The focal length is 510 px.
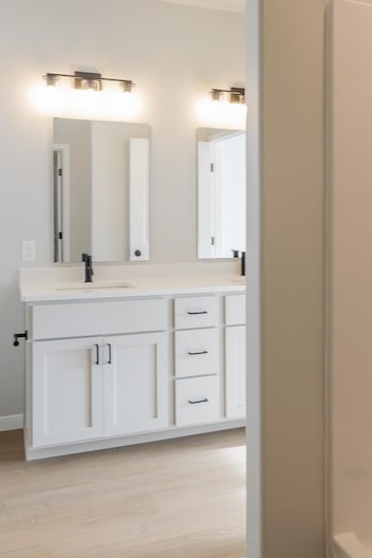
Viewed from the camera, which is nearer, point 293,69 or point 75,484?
point 293,69

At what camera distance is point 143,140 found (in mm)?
3204

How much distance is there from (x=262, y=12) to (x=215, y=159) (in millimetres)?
1896

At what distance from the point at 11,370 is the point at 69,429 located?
66 cm

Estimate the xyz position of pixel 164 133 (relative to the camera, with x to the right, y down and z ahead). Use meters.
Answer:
(-0.14, -0.95, 3.26)

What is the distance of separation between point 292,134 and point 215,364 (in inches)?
65.4

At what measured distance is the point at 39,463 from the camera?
2.75 meters

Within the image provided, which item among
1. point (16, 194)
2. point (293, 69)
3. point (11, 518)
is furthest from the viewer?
point (16, 194)

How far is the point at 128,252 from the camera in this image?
3.26 m

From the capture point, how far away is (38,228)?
3.08 meters

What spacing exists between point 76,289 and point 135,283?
389 mm

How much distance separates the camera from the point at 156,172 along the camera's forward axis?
3.27m

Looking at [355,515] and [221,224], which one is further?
[221,224]

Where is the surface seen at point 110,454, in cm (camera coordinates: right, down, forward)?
(-39, 90, 282)

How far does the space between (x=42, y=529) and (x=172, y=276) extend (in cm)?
163

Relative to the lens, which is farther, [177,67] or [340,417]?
[177,67]

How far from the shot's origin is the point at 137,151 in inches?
126

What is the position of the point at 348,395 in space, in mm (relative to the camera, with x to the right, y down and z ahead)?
(526, 369, 1692)

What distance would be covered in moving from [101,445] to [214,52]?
2.53 meters

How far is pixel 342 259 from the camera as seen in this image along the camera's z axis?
164 cm

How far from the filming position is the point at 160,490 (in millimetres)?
2440

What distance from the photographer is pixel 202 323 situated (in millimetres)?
2888

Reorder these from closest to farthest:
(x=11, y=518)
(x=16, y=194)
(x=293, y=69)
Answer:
(x=293, y=69) < (x=11, y=518) < (x=16, y=194)
